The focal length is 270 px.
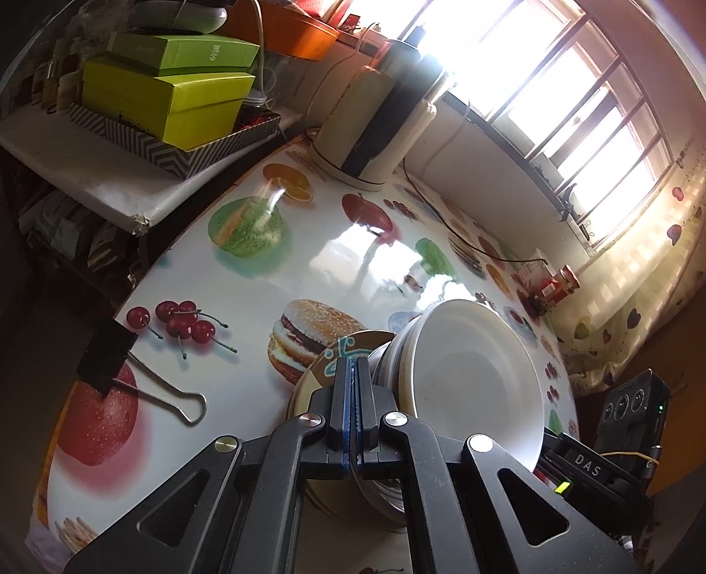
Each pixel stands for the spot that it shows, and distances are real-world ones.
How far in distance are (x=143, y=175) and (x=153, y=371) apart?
0.218 m

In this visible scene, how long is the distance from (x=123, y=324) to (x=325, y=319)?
0.543ft

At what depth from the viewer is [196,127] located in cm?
24.2

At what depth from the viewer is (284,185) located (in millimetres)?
308

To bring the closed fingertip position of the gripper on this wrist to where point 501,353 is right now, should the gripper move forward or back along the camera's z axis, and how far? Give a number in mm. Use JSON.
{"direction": "forward", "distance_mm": 20}

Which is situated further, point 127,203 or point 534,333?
point 534,333

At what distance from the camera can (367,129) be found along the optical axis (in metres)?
0.286

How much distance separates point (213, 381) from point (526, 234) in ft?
2.630

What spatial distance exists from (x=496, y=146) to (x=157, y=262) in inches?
26.90

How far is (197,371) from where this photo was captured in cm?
15.5

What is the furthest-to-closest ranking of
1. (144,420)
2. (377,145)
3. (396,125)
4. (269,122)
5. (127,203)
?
1. (269,122)
2. (377,145)
3. (396,125)
4. (127,203)
5. (144,420)

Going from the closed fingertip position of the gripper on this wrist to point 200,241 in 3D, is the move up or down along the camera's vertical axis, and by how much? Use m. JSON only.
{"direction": "up", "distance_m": 0.083}

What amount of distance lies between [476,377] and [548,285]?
539 mm

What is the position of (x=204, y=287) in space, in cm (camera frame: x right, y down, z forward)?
(-11.4, -0.7, 19.0)

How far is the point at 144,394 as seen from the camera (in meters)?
0.126

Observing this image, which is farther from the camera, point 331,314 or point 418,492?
point 331,314

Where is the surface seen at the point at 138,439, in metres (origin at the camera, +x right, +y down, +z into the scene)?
(-0.128, 0.087, 0.108)

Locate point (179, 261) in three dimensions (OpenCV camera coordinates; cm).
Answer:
(-14.0, -2.8, 18.8)

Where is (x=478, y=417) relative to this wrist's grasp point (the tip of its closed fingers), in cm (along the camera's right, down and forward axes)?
(7.5, 3.6, 0.4)

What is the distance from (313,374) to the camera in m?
0.161

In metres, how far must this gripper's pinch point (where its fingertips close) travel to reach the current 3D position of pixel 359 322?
0.121

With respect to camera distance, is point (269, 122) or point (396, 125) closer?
point (396, 125)

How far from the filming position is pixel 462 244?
0.503m

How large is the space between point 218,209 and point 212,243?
0.047m

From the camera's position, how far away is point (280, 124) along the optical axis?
43.0cm

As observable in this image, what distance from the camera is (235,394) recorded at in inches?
6.34

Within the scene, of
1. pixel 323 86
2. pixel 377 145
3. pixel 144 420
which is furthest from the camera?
pixel 323 86
